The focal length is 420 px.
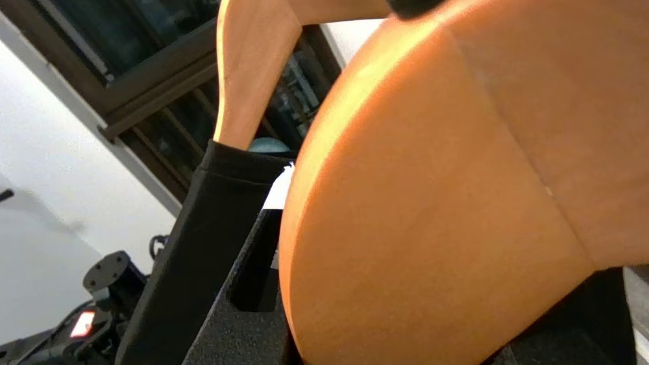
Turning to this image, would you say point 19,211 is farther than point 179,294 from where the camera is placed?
Yes

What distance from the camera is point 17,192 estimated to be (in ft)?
4.389

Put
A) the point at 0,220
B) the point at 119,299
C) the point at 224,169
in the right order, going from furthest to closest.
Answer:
the point at 0,220
the point at 119,299
the point at 224,169

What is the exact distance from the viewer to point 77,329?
50.9cm

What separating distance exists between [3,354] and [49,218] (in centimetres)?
101.9

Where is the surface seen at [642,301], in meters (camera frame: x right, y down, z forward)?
(0.803, 0.300, 1.006)

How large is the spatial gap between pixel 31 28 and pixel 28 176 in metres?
0.451

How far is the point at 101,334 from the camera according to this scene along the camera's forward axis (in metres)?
0.492

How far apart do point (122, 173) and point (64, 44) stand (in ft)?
1.375

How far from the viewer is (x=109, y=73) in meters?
1.377

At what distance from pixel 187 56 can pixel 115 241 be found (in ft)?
2.336

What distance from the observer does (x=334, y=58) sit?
4.727ft

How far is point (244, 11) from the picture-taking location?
0.759 ft

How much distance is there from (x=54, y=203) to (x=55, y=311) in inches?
14.46

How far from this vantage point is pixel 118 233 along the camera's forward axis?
151.0cm

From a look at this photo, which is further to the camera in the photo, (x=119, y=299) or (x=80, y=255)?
(x=80, y=255)

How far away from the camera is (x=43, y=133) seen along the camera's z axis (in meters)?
1.301

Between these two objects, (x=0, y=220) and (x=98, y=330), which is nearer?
(x=98, y=330)

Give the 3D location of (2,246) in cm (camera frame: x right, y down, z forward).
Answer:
(-91.8, 18.3, 120.2)

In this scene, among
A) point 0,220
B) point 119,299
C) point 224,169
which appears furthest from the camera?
point 0,220

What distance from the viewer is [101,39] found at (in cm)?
135.7

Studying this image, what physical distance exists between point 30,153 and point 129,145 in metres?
0.280

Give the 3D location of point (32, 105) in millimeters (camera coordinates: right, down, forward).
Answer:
(-861, -224, 1259)
